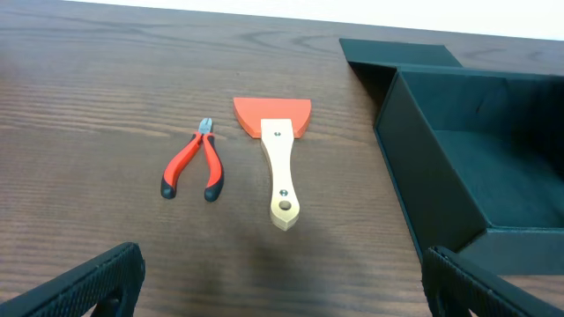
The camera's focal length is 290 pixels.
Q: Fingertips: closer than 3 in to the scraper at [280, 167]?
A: No
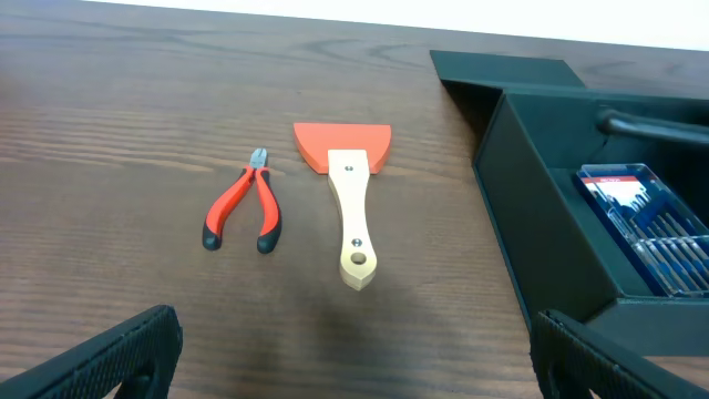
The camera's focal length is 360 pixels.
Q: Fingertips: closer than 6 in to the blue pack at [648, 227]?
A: No
